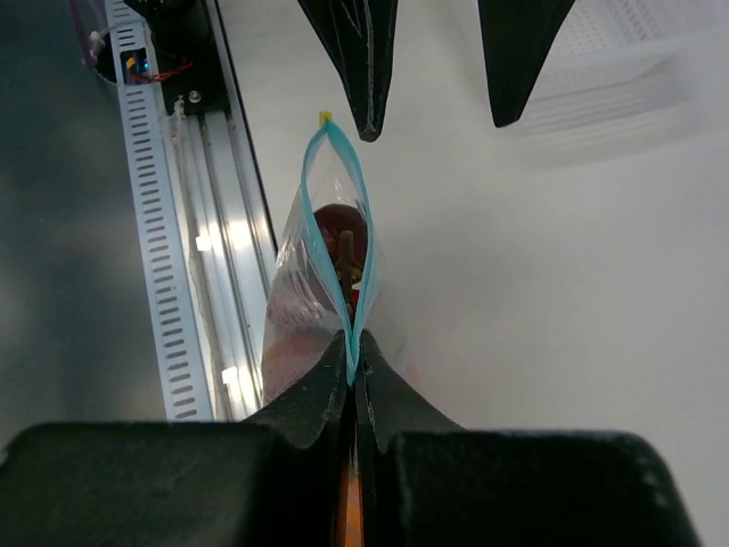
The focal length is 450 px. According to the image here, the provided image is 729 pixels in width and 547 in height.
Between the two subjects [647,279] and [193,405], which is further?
[647,279]

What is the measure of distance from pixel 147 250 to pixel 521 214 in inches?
15.47

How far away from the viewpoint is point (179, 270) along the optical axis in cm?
44.0

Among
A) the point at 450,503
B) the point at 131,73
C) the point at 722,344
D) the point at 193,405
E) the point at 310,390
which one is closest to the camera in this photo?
the point at 450,503

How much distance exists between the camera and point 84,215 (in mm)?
453

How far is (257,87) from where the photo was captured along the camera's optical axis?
0.519 m

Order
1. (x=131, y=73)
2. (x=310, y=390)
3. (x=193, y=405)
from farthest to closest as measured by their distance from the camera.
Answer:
(x=131, y=73) → (x=193, y=405) → (x=310, y=390)

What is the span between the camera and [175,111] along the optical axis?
485 mm

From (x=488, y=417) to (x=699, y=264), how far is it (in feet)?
0.976

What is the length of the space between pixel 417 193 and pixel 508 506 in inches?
18.57

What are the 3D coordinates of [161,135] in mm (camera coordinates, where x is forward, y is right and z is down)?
(486, -223, -156)

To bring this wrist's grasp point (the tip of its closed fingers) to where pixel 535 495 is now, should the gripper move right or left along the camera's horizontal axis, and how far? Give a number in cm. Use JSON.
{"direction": "right", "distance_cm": 1.6}

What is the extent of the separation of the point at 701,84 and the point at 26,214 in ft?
2.641

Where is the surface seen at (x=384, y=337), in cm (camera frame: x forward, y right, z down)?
(43.4, 1.9, 5.9)

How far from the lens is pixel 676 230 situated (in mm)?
494

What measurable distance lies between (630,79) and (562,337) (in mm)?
345

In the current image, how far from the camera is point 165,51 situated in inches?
19.82

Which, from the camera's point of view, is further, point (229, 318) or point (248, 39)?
point (248, 39)

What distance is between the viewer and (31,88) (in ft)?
1.635

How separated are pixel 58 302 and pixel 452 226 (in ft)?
1.308

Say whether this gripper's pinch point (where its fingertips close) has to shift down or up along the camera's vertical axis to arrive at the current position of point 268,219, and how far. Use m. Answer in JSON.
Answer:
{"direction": "up", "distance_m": 0.081}

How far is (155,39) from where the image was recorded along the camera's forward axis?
1.614 feet

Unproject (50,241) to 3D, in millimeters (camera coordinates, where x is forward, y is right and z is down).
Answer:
(442, -314, -36)

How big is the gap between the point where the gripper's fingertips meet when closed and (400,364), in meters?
0.287

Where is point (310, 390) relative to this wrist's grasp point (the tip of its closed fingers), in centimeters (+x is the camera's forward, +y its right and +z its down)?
(-5.6, -0.8, 0.3)

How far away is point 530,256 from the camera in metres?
0.471

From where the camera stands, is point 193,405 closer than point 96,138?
Yes
